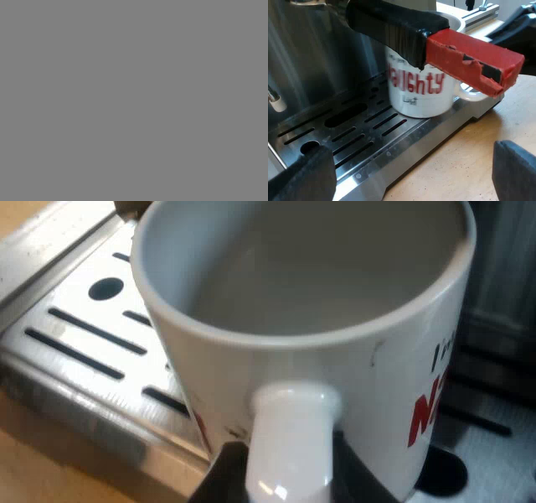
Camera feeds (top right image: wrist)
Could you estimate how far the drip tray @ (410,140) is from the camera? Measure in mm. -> 270 millimeters
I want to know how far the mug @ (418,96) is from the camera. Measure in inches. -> 11 inches
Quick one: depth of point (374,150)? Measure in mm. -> 257 millimeters
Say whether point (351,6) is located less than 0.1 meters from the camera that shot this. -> no
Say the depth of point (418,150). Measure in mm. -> 278 millimeters
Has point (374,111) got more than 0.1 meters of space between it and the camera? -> yes
